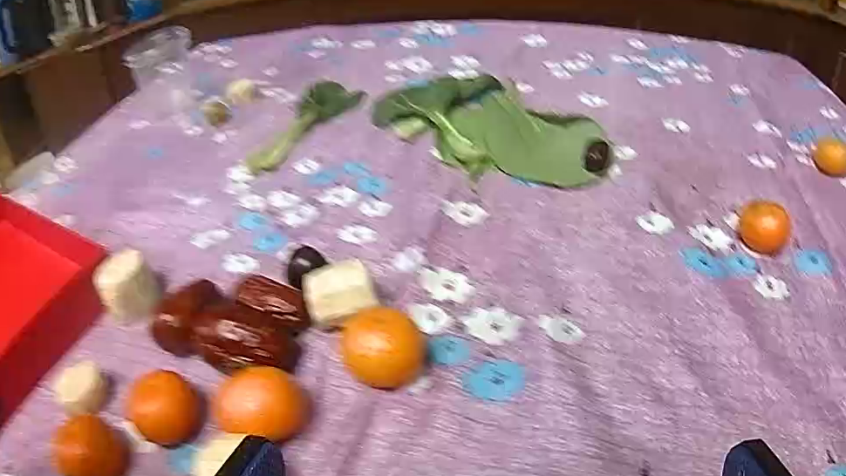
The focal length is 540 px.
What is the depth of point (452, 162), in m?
0.36
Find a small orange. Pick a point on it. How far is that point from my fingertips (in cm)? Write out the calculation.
Where the fingertips would meet: at (507, 434), depth ≈ 12.9 cm
Small orange: at (382, 344), depth ≈ 21.2 cm
Ahead = object depth - fingertip depth = 21.2 - 12.9 = 8.3 cm
Right of the fingertips ≈ -5.0 cm
Down from the fingertips ≈ -1.3 cm
Straight-line distance = sqrt(ahead^2 + right^2 + down^2) = sqrt(8.3^2 + (-5.0)^2 + (-1.3)^2) = 9.8 cm
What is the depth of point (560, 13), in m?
1.19
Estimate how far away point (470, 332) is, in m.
0.25
